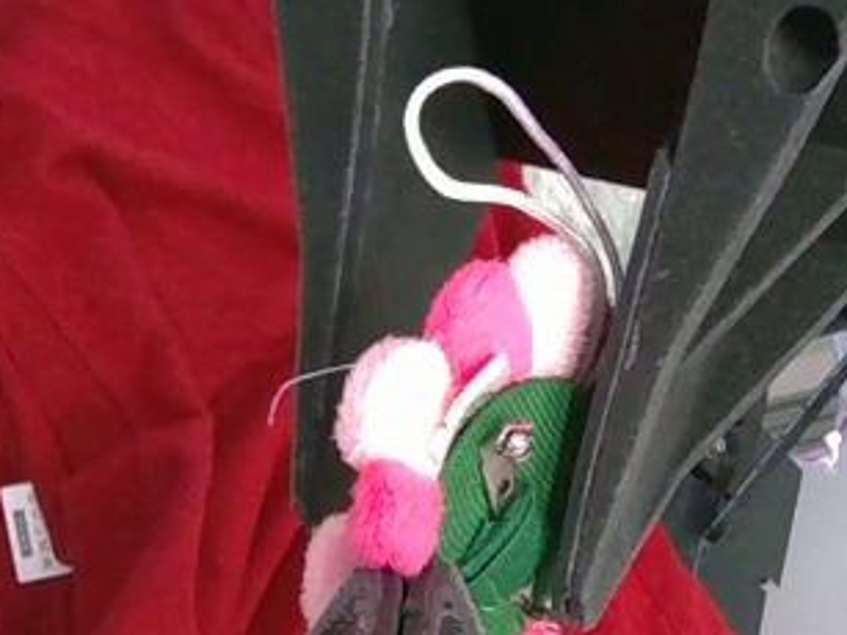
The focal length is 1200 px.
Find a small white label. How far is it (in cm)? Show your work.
Pixel: (40, 567)
Opposite edges: (25, 484), (44, 579)
Span in pixels = sqrt((44 - 25)^2 + (579 - 484)^2) = 97 px
Real span: about 2.5 cm
Depth = focal length * real span / span in pixels = 1200 * 2.5 / 97 = 30.9 cm
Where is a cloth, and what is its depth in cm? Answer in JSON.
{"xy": [40, 202], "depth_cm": 32.2}
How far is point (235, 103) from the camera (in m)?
0.380
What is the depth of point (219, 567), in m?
0.329
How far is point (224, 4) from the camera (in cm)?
37.8
